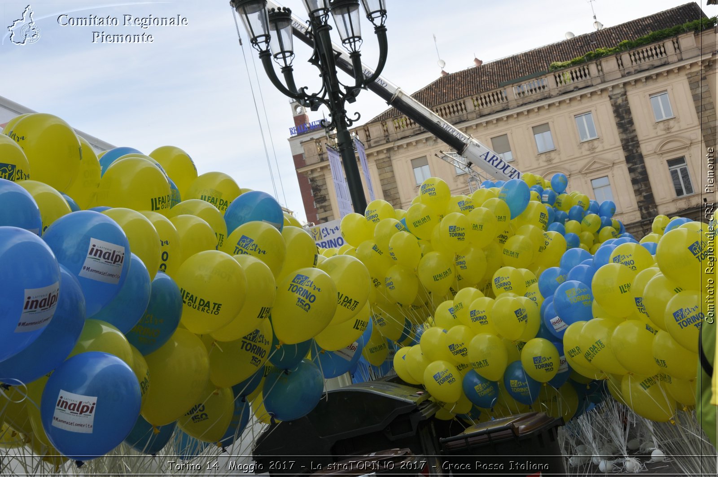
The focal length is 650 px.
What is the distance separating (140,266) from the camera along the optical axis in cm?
276

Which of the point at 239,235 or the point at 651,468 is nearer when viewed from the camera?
the point at 239,235

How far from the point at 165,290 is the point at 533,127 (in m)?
27.4

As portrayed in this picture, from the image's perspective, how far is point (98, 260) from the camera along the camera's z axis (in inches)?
97.7

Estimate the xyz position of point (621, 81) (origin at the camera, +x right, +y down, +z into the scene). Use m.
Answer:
(11.05, -6.59, 27.45)

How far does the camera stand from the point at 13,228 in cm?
216

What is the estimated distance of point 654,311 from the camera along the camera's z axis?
13.5 ft

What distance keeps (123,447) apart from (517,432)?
3.21 metres

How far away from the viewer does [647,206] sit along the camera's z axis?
88.4ft

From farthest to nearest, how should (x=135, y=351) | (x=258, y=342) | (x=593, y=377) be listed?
(x=593, y=377) > (x=258, y=342) > (x=135, y=351)

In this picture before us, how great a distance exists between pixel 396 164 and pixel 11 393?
27.1 meters

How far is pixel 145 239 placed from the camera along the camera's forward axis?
9.62 ft

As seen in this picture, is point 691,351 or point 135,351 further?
point 691,351

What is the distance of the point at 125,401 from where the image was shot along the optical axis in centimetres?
239

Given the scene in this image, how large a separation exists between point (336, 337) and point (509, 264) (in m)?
4.03

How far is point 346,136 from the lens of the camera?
22.3 feet

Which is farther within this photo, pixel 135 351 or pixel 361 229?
pixel 361 229

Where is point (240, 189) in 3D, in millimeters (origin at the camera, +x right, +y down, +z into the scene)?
(-811, -334, 4461)

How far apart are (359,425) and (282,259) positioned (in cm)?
267

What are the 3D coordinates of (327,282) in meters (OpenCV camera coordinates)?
(-0.19, 0.26, 3.90)

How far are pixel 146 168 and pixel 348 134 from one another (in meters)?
3.60

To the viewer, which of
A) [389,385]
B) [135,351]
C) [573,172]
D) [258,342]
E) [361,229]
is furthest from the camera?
[573,172]

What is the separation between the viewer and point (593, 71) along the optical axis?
28016 millimetres
